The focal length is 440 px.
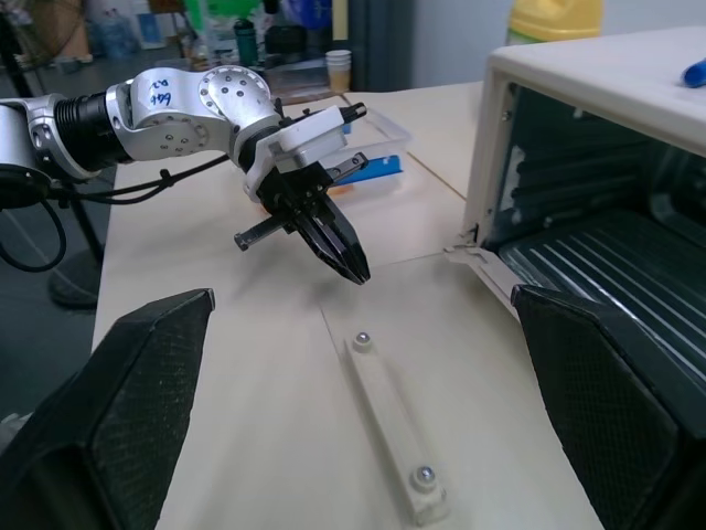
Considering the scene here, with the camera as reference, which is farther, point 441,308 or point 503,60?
point 441,308

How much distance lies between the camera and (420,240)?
1.423 ft

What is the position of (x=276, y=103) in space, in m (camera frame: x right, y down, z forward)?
(-0.059, -0.135, 0.367)

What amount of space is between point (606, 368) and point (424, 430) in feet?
0.70

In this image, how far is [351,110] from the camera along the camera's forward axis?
32.0 centimetres

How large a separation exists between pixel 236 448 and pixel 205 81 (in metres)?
0.27

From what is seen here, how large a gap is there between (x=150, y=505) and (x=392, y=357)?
25.4cm

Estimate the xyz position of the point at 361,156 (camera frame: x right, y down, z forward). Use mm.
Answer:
(13, -90, 367)

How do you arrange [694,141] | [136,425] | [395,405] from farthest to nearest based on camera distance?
1. [395,405]
2. [694,141]
3. [136,425]

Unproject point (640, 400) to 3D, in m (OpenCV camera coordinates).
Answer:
(0.042, 0.020, 0.061)

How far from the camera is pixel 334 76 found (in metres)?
1.05

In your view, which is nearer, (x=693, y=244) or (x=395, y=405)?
(x=395, y=405)

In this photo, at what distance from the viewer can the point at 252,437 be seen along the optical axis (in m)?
0.27

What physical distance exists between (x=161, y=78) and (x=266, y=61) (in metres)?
0.80

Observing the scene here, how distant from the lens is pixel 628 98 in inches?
8.26

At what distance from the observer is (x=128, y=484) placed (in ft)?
0.20

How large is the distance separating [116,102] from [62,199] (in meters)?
0.10

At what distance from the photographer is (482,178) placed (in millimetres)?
338

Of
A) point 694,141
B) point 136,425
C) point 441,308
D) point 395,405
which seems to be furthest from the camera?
point 441,308

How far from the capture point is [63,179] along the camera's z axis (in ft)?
1.16

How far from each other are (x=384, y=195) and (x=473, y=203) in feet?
0.57

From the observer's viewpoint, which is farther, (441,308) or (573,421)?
(441,308)

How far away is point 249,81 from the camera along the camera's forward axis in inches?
13.81
